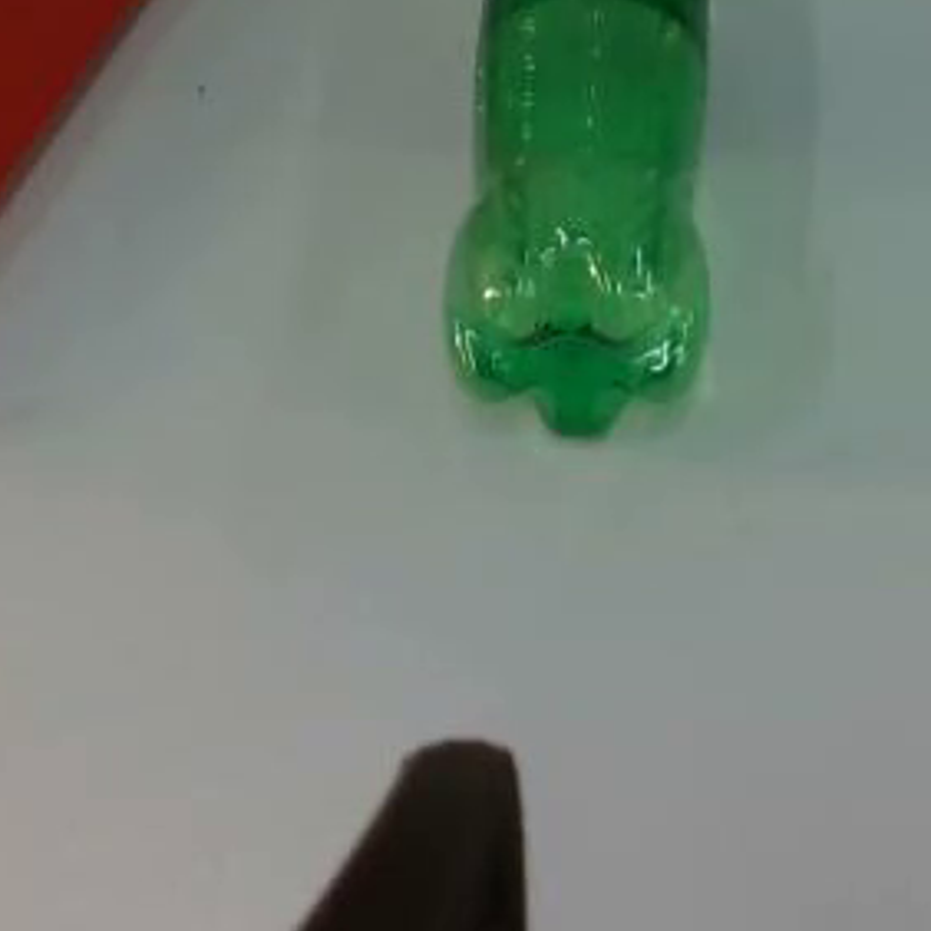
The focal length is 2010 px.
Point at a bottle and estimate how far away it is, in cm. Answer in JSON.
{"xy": [582, 278], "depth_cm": 45.0}
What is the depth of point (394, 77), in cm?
56.6
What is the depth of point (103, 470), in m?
0.48
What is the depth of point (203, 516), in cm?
46.9
